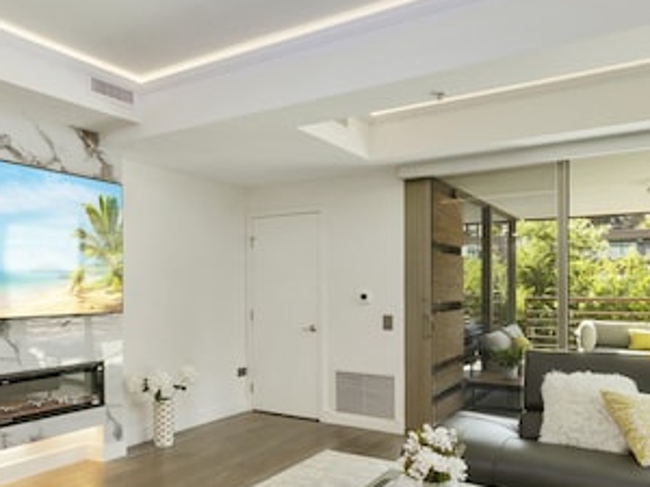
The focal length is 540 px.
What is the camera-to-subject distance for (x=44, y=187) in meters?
3.58

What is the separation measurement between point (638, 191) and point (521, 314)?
1.51 m

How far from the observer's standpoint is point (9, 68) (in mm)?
3058

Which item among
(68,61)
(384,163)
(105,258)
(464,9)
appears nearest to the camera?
(464,9)

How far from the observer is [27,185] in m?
3.46

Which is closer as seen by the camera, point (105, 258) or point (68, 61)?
point (68, 61)

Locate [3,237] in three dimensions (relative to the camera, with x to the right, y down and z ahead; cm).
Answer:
(-206, -3, 328)

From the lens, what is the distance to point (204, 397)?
5101mm

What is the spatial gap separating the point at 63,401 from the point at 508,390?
11.5 feet

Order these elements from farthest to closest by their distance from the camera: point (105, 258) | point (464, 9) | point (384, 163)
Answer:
point (384, 163), point (105, 258), point (464, 9)

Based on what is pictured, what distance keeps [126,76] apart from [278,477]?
2.95 metres

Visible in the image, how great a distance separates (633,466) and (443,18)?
2.39m

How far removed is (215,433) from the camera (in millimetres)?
4711

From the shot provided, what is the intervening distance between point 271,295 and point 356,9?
3313 millimetres

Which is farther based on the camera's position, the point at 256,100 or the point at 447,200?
the point at 447,200

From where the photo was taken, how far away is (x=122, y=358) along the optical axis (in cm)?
422

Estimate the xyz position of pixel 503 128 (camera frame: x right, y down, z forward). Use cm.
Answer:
(128, -82, 417)

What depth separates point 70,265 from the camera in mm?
3715

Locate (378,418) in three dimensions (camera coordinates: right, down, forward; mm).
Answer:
(471, 1667, 5018)

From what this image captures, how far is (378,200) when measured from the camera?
5202mm

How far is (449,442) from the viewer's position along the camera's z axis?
2176 millimetres

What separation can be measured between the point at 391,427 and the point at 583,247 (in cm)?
227
